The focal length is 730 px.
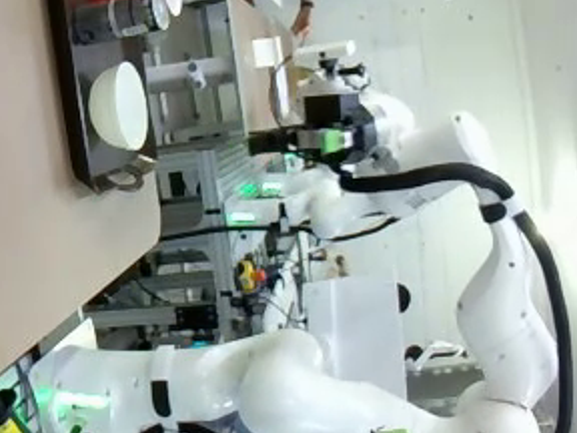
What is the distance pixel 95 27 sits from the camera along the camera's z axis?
0.854 meters

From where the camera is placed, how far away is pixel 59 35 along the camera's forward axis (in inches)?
32.36

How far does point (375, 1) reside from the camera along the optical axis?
5.056 m

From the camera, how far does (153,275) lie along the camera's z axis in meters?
2.643

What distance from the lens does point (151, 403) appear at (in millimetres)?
1033

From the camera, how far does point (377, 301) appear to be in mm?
2470
